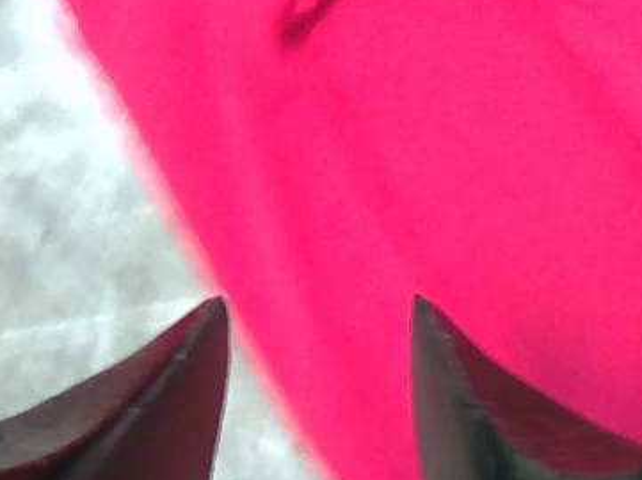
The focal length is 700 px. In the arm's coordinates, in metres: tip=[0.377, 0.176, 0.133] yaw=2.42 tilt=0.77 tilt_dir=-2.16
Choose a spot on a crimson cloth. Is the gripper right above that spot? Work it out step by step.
Crimson cloth: pixel (537, 68)
Where the gripper would land: (369, 244)
Error right in the image ≈ 0.059 m
Error up in the image ≈ 0.064 m
Image right, in the arm's axes = (cos(yaw), sin(yaw)) = (cos(2.42), sin(2.42)) = (-0.751, 0.661)
Image up, in the arm's axes = (-sin(yaw), cos(yaw)) = (-0.661, -0.751)
Move = error right * image right + error up * image up = 0.059 * (-0.751, 0.661) + 0.064 * (-0.661, -0.751) = (-0.087, -0.009) m
Goal = tip + move = (0.377, 0.176) + (-0.087, -0.009) = (0.290, 0.167) m
Distance to move = sqrt((-0.087)^2 + (-0.009)^2) = 0.087 m
Lined up (within 0.02 m)? 0.087 >= 0.02, so no
